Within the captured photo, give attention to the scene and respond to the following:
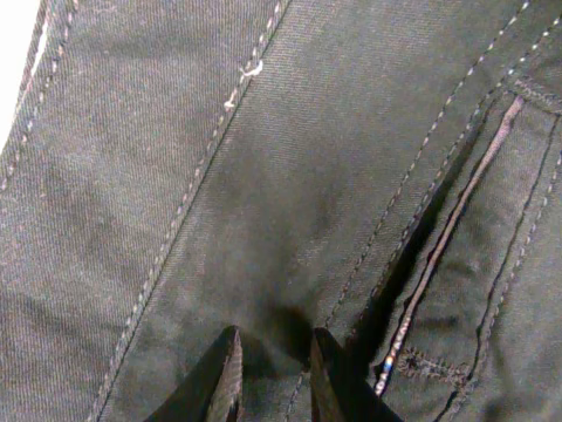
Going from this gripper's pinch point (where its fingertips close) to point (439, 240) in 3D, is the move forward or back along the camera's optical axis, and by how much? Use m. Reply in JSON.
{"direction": "forward", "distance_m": 0.018}

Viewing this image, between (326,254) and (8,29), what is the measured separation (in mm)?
89

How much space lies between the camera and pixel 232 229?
0.316 feet

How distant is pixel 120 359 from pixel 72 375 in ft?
0.04

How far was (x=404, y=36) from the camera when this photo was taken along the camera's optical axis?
102 mm

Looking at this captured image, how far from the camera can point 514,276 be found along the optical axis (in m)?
0.12

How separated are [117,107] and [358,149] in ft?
0.20

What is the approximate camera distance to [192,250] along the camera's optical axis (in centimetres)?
9.4

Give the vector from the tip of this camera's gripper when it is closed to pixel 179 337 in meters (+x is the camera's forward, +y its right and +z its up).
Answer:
(0.001, -0.024, 0.002)

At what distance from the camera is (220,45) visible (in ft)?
0.29

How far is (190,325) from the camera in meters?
0.10

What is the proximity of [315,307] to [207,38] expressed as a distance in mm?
74

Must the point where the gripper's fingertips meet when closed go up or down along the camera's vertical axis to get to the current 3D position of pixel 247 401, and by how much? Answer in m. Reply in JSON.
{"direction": "down", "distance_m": 0.018}

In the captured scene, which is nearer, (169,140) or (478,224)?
(169,140)

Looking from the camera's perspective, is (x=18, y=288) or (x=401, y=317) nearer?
(x=18, y=288)

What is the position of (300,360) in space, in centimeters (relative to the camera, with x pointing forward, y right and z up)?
(10.4, 0.5, -4.1)

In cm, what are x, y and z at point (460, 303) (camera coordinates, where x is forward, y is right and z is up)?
(11.7, 5.5, -2.8)

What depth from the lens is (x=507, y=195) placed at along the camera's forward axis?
11.8 centimetres

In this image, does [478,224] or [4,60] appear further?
[478,224]

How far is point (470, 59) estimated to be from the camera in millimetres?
111

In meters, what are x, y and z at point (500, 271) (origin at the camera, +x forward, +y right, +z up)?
(0.119, 0.069, -0.019)

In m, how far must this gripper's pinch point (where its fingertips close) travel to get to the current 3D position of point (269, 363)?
0.01

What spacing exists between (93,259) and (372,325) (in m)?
0.08

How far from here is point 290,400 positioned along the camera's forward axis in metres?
0.10

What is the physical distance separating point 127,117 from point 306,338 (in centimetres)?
7.3
